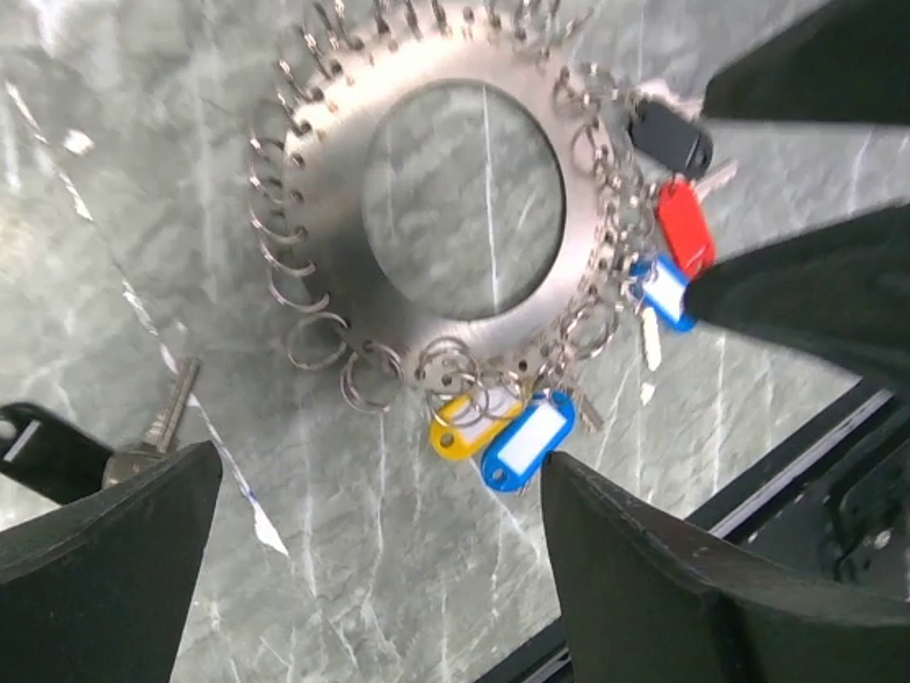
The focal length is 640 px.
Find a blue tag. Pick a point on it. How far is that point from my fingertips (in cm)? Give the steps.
Where the fingertips would meet: at (376, 460), depth ~ 14.9 cm
Blue tag: at (514, 454), depth ~ 26.2 cm
Ahead = object depth - fingertip depth = 26.2 - 14.9 = 11.3 cm
Right of the fingertips ~ 5.2 cm
Down from the fingertips ~ 1.1 cm
Straight-line distance = sqrt(ahead**2 + right**2 + down**2) = sqrt(11.3**2 + 5.2**2 + 1.1**2) = 12.5 cm
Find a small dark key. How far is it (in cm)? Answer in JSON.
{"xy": [663, 135], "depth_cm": 26.9}
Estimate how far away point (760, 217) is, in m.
0.303
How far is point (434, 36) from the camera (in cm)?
22.5
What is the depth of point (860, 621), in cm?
4.6
